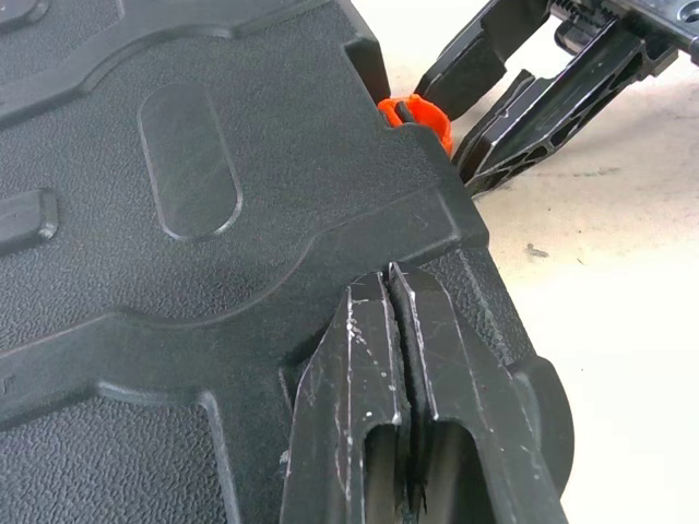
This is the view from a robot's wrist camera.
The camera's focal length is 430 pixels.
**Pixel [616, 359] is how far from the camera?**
Around 4.7 in.

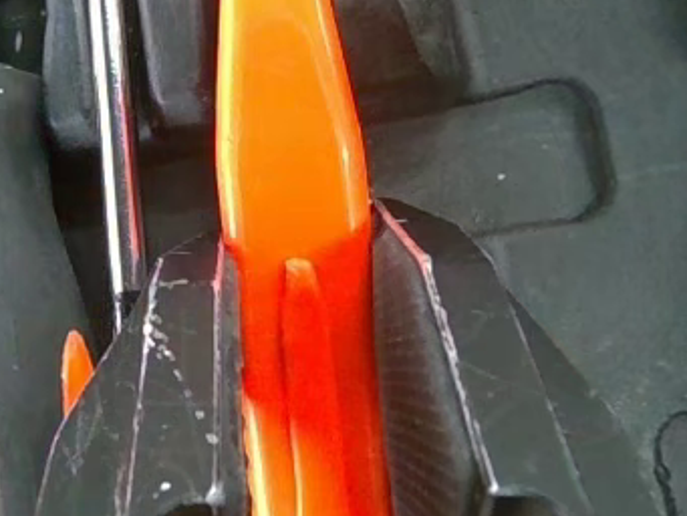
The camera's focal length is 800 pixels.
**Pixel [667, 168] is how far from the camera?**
Around 4.2 in.

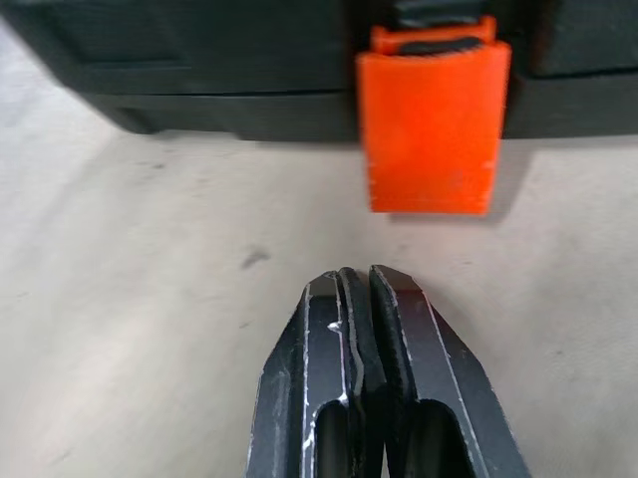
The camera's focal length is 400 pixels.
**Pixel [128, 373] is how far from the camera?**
Around 3.9 in.

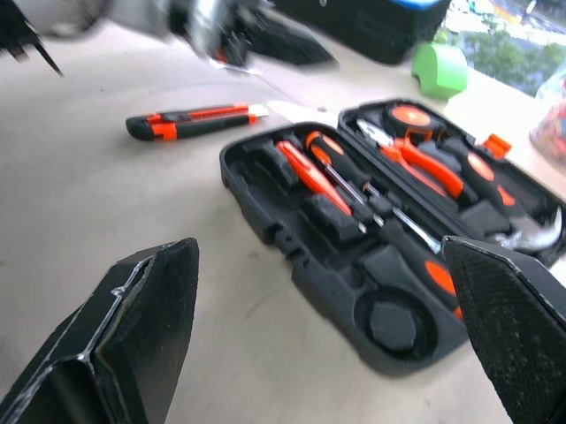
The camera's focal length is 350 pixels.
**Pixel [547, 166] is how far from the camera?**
Around 16.4 in.

